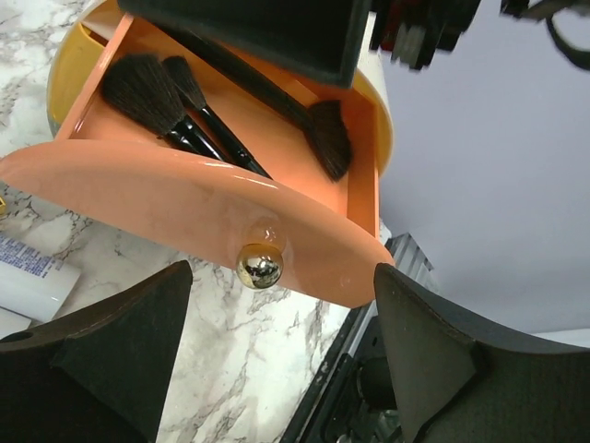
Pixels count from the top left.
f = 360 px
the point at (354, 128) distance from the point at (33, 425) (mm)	260
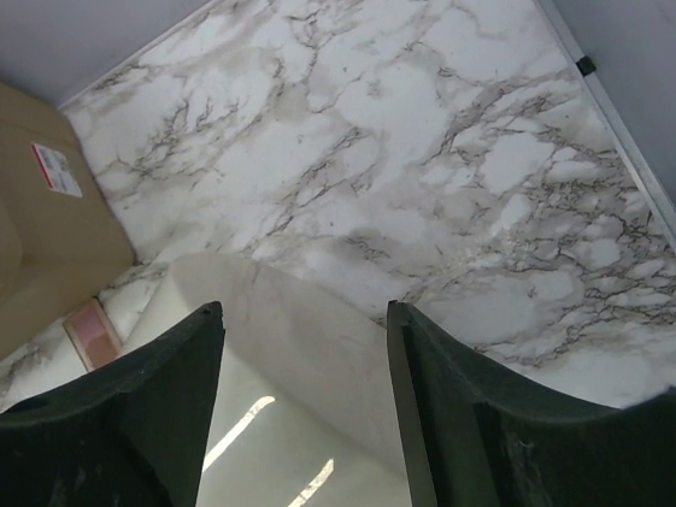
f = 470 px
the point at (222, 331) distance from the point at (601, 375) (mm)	325
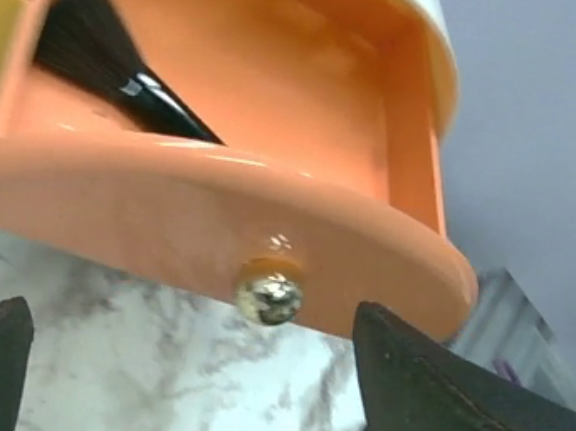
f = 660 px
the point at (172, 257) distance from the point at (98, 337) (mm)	204
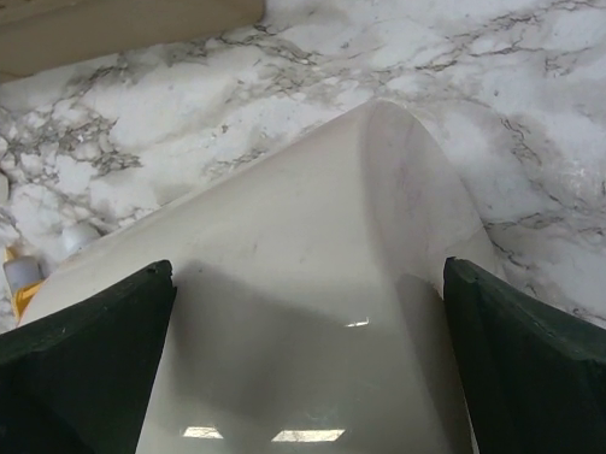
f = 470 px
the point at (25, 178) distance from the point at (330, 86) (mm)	387
